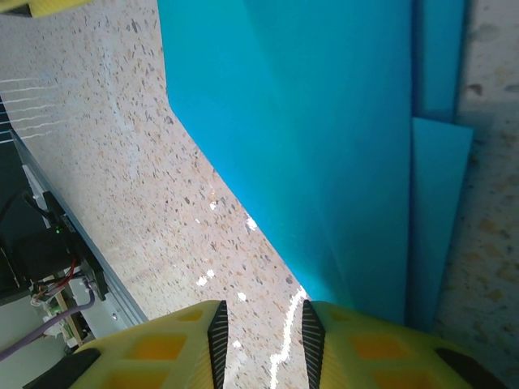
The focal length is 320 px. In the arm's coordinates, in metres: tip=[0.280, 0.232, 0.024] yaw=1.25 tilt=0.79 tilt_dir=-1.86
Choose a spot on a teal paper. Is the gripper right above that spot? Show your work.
Teal paper: pixel (440, 143)
Where the gripper would land: (303, 285)
Error right in the picture: about 0.030 m
Error up in the picture: about 0.054 m
Picture right, in the arm's axes = (cos(yaw), sin(yaw)) = (cos(1.25), sin(1.25)) = (0.315, 0.949)
Picture up, in the arm's axes = (-sin(yaw), cos(yaw)) = (-0.949, 0.315)
Move = error right * picture right + error up * picture up = 0.030 * (0.315, 0.949) + 0.054 * (-0.949, 0.315) = (-0.042, 0.045) m
Target = tip + move = (0.280, 0.232) + (-0.042, 0.045) = (0.238, 0.277) m
Length of the move = sqrt((-0.042)^2 + 0.045^2) = 0.062 m
Lined up (within 0.02 m)? 0.062 >= 0.02, so no
